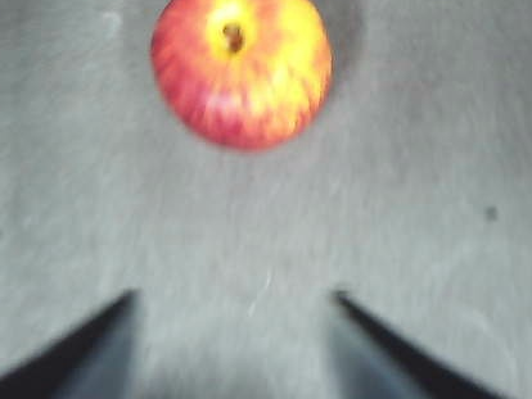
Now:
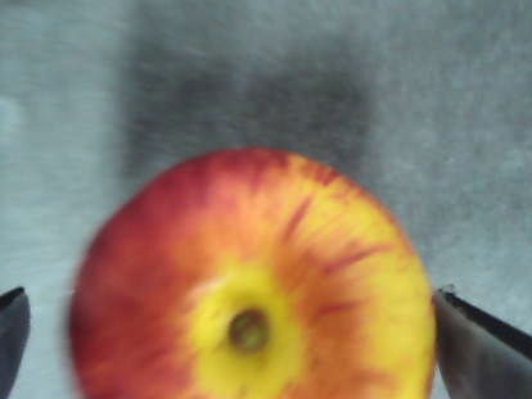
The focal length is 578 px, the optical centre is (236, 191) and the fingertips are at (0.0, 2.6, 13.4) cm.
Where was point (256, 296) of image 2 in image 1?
[235, 15]
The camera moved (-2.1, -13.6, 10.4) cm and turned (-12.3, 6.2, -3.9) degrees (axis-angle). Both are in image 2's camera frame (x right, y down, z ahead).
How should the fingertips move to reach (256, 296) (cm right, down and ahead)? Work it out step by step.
In image 1: (235, 15)
Lens distortion: small
Without the rotation = (235, 15) rotated by (12.3, -6.2, 3.9) degrees = (187, -136)
Parallax in y = -136 − 296 = -432 px
Pixels from centre = -136 − 191 = -327 px
Depth = (focal length × move down − pixels from centre × move ahead) ÷ parallax = (578 × (-13.6) − (-327) × 10.4) ÷ (-432) = (-7860.8 − (-3400.8)) ÷ (-432) = -4460 ÷ (-432) = 10.3 cm
Right of the camera = (x − centre x) × depth ÷ focal length = (256 − 236) × 10.3 ÷ 578 = 0.4 cm
Down from the camera = (y − centre y) × depth ÷ focal length = (296 − 191) × 10.3 ÷ 578 = 1.9 cm
From the fingertips = (right, down, depth) − fingertips = (0.4, 1.9, 10.3) − (0.0, 2.6, 13.4) = (0.4, -0.7, -3.1) cm
Is that point where the fingertips would close? maybe
